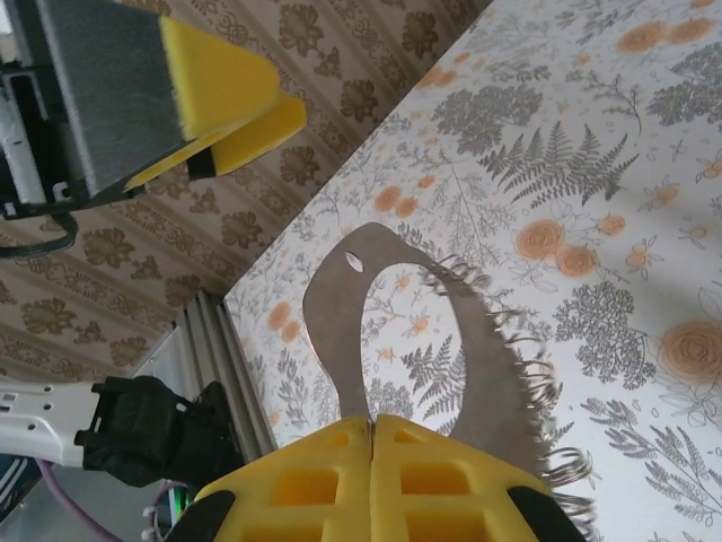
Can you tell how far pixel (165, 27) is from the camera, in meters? 0.126 m
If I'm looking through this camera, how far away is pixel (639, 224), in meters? 0.336 m
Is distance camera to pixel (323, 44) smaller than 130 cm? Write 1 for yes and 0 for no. 1
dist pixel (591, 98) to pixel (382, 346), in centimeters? 31.8 cm
